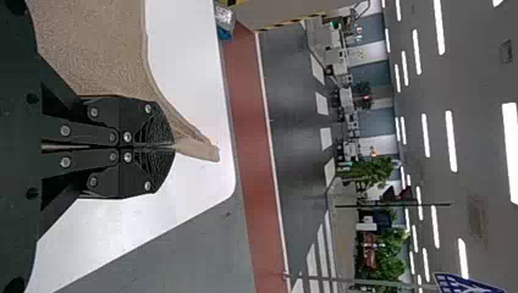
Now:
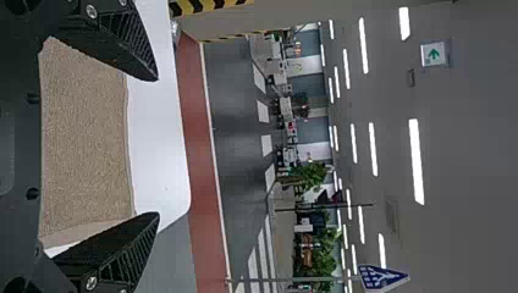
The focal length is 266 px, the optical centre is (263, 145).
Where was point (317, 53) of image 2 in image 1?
[380, 38]
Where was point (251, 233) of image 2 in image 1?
[309, 229]
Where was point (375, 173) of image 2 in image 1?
[454, 169]
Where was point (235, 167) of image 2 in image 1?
[292, 162]
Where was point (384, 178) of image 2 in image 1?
[465, 174]
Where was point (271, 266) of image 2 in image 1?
[331, 265]
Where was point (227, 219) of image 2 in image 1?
[285, 213]
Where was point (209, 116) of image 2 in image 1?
[266, 109]
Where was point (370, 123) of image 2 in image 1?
[448, 112]
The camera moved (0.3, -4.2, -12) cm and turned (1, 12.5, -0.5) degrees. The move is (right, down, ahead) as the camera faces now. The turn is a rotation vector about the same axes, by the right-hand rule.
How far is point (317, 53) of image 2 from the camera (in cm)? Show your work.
Same point in image 1: (380, 38)
Lens distortion: small
Without the rotation = (380, 38) rotated by (-1, -12.5, 0.5) degrees = (316, 51)
Shift in y = 51 - 53 = -2 px, too small to triangulate
Depth by eye ≈ 1050.4 cm
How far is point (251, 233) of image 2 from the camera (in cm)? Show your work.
Same point in image 1: (309, 229)
Lens distortion: small
Without the rotation = (309, 229) rotated by (-1, -12.5, 0.5) degrees = (250, 233)
Shift in x = 250 - 251 = -1 px, too small to triangulate
Depth by eye ≈ 478.4 cm
